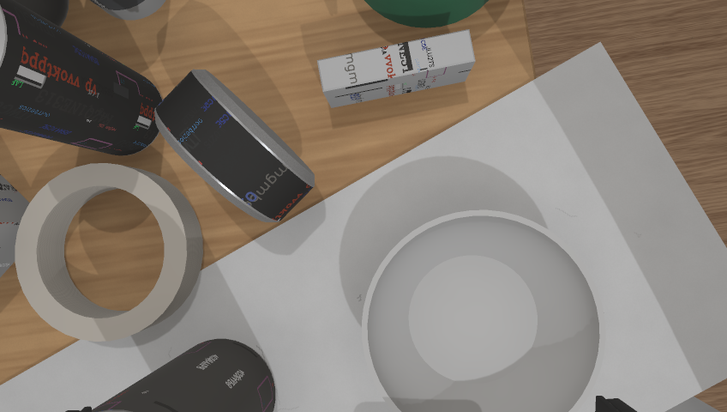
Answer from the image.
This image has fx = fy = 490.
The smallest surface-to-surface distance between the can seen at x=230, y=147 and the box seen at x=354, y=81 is 35 mm.
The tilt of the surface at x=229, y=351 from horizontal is 90 deg.
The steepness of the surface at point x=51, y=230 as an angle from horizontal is 90 deg.
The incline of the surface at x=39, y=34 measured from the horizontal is 90 deg.
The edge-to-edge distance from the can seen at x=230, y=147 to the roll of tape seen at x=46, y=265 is 32 mm.
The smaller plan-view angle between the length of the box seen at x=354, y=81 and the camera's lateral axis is 11 deg.
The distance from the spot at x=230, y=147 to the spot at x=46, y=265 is 160 mm.
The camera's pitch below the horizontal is 86 deg.
